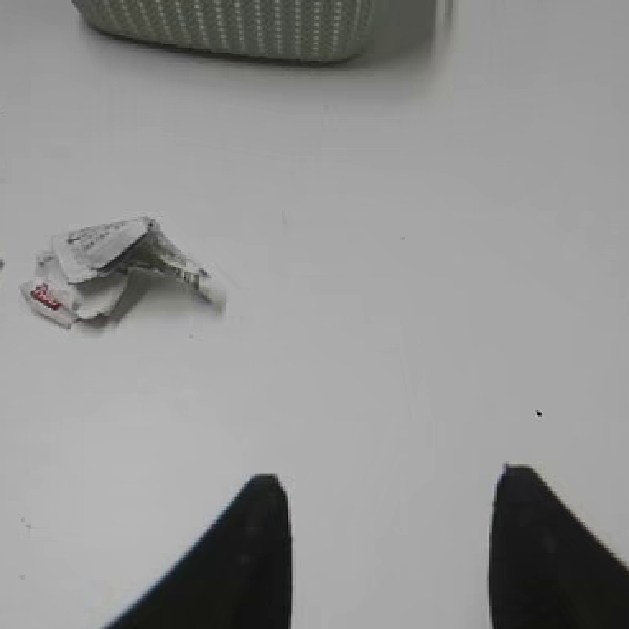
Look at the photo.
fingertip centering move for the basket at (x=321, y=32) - 3.3 cm to the left and 5.5 cm up
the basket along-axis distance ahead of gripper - 38.0 cm
